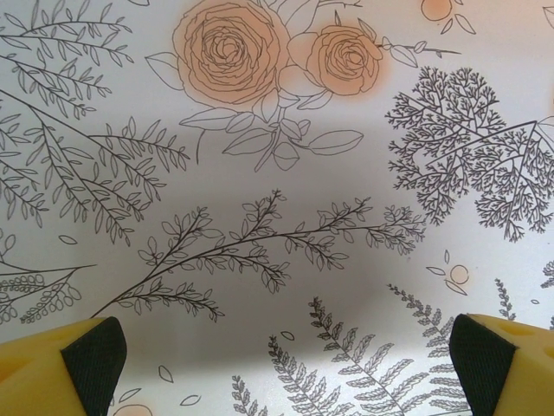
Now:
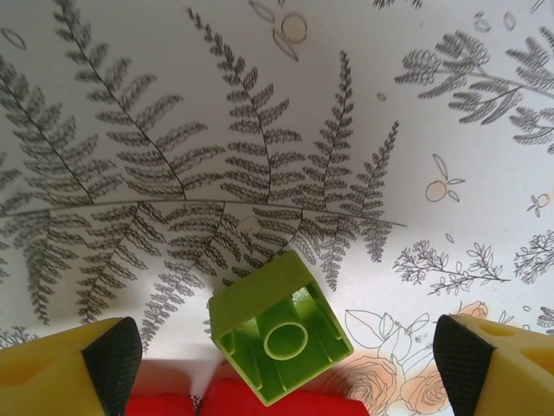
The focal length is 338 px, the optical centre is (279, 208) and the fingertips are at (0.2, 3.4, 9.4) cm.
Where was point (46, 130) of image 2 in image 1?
[307, 391]
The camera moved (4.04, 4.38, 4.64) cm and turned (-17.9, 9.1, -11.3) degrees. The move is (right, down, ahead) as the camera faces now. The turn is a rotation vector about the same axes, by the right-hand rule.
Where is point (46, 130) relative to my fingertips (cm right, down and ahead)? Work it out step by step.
Match in image 1: (307, 391)
Lens distortion: small
Without the rotation = (307, 391) rotated by (17.9, -9.1, 11.3) degrees = (230, 269)
Shift in x = 230 - 46 = 184 px
Pixels from centre = 230 - 279 = -49 px
Depth = (focal length * move right - pixels from centre * move ahead) / shift = (338 * 4.04 - (-49) * 4.64) / 184 = (1365.52 - (-227.36)) / 184 = 1592.88 / 184 = 8.7 cm
Right of the camera = (x - centre x) * depth / focal length = (46 - 279) * 8.7 / 338 = -6.0 cm
Down from the camera = (y - centre y) * depth / focal length = (130 - 208) * 8.7 / 338 = -2.0 cm
From the fingertips = (right, down, depth) - fingertips = (-6.0, -2.0, 8.7) - (0.2, 3.4, 9.4) = (-6.2, -5.4, -0.7) cm
Between the fingers? no
